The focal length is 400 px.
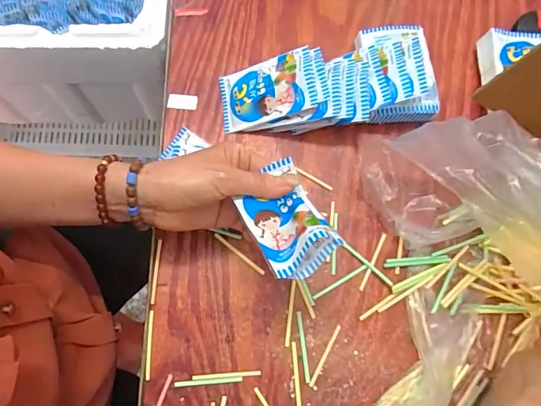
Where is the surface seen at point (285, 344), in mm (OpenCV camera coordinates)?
(12, 133, 385)

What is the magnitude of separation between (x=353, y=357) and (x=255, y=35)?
363 millimetres

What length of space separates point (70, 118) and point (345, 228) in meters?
0.469

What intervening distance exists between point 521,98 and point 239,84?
0.266m

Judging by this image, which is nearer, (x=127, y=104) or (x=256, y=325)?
(x=256, y=325)

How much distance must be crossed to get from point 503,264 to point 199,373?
0.305m

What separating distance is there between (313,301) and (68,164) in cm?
25.3

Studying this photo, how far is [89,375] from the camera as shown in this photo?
390 millimetres

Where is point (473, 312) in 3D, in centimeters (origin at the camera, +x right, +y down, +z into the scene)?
(18.6, 10.1, 39.9)

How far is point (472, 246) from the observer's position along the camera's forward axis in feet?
1.373

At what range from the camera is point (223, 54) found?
1.518 ft

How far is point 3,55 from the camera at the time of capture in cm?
45.3

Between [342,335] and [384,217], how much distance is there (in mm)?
121

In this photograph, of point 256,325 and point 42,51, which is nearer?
point 256,325

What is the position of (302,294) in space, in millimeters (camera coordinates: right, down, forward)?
(29, 88, 394)

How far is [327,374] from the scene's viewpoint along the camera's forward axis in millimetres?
381

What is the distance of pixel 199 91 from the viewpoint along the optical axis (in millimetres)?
449

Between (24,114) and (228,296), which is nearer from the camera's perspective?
(228,296)

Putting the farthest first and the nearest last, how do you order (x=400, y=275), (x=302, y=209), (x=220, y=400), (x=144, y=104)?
(x=144, y=104) → (x=400, y=275) → (x=220, y=400) → (x=302, y=209)

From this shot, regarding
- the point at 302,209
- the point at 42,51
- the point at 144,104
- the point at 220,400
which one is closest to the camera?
the point at 302,209

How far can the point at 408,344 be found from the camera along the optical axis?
394 mm

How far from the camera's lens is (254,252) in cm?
40.4

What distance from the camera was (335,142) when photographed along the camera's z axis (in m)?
0.443
